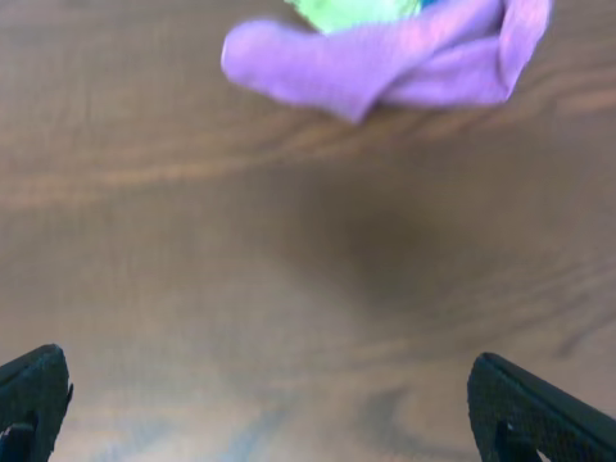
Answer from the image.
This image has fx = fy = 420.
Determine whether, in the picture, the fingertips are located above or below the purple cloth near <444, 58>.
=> below
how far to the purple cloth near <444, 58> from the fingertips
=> 11.1 inches
